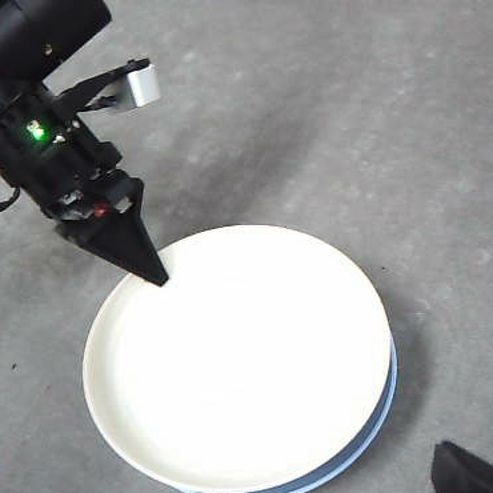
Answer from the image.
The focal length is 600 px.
Forward gap along the gripper's axis between gripper tips and the white plate located at x=232, y=376?
(A) 27.4 cm
(B) 12.0 cm
(C) 18.1 cm
(D) 41.4 cm
=> A
How far left or right of the fingertips is the white plate located at x=232, y=376?
=> right by 1.4 cm
